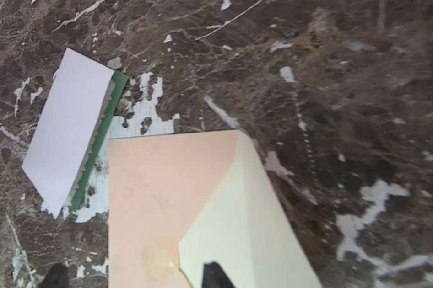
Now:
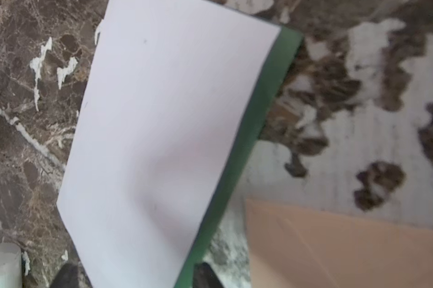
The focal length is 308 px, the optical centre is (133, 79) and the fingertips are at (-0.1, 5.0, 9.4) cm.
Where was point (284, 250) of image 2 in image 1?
[120, 155]
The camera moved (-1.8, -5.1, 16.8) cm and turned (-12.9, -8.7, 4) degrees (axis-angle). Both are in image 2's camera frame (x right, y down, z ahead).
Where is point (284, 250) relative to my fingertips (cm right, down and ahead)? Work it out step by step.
Match in image 1: (120, 155)
Lens distortion: small
With the camera's turn undone = (120, 155) rotated by (12.9, 8.7, -4) degrees = (170, 83)
Disparity in y = 83 - 250 = -167 px
Pixels from centre = 83 - 79 = 4 px
Depth = (focal length · move down - pixels from centre · move ahead) / disparity = (308 · (-5.1) - 4 · 16.8) / (-167) = (-1570.8 - 67.2) / (-167) = -1638 / (-167) = 9.8 cm
Right of the camera ≈ 4.8 cm
Down from the camera ≈ 5.1 cm
Offset = (right, down, depth) - fingertips = (4.8, 5.1, 9.8) - (-0.1, 5.0, 9.4) = (4.9, 0.1, 0.4) cm
Between the fingers? maybe
